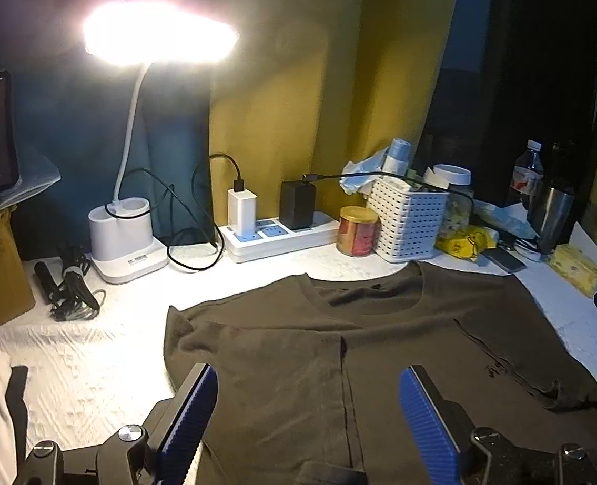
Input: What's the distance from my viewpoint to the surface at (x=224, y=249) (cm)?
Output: 46cm
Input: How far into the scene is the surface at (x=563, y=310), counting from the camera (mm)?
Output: 389mm
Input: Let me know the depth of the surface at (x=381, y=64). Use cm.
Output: 42cm
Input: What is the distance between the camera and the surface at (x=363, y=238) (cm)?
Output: 47cm
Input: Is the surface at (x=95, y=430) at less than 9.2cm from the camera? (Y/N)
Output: N
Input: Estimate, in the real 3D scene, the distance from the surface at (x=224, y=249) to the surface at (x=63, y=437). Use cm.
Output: 33cm
